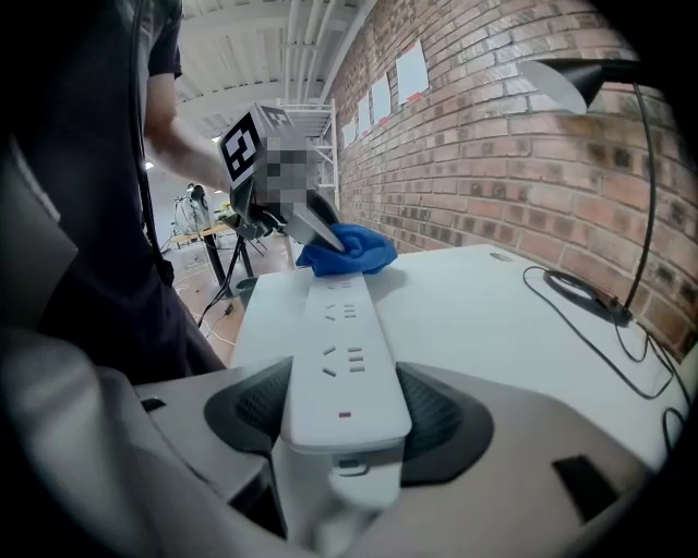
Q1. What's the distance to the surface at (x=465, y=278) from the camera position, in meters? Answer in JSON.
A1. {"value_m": 0.231}

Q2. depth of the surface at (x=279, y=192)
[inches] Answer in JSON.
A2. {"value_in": 6.0}

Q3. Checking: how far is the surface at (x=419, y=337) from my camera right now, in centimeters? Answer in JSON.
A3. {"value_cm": 13.9}

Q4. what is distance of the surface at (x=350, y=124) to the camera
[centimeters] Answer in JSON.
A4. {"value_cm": 109.6}

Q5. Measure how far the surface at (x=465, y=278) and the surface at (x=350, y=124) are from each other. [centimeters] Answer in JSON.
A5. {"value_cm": 155.2}

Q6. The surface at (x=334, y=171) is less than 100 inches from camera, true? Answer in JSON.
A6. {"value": true}

